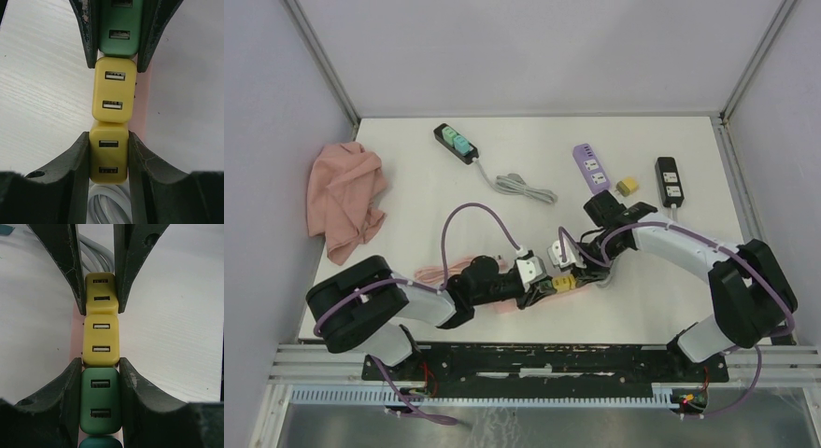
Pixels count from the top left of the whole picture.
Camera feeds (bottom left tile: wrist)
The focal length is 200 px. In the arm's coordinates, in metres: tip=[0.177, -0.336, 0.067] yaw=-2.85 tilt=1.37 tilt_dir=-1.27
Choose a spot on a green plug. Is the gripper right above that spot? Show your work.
Green plug: at (100, 403)
Spot straight below the gripper: (101, 361)
Error right in the picture ≈ 0.000 m
Error up in the picture ≈ -0.032 m
Picture right, in the arm's axes = (cos(yaw), sin(yaw)) = (cos(-2.85), sin(-2.85)) = (-0.958, -0.287)
Picture up, in the arm's axes = (-sin(yaw), cos(yaw)) = (0.287, -0.958)
Move = error right × picture right + error up × picture up = 0.000 × (-0.958, -0.287) + (-0.032) × (0.287, -0.958) = (-0.009, 0.031) m
New position = tip + move = (0.177, -0.336) + (-0.009, 0.031) = (0.168, -0.305) m
Length of the move = √((-0.009)² + 0.031²) = 0.032 m
Lined up (within 0.02 m)? 0.032 ≥ 0.02, so no
